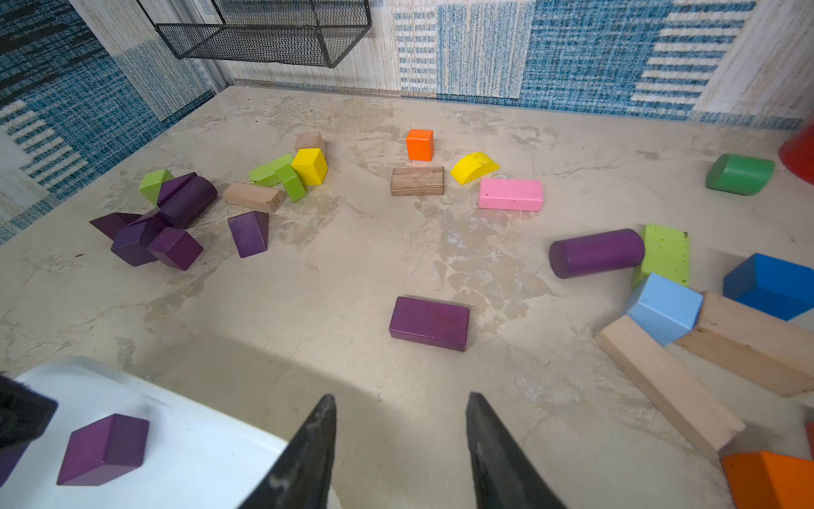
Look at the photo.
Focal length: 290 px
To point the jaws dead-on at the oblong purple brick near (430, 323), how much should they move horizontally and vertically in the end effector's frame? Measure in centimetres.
The gripper should go 2.0 cm to the right and 5.6 cm down.
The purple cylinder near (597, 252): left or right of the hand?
Right.
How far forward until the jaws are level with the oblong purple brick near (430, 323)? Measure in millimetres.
Something like 112 mm.
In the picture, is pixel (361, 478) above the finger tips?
No.
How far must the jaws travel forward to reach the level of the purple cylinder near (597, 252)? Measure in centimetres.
Looks like 13.9 cm.
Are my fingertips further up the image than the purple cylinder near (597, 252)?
No.
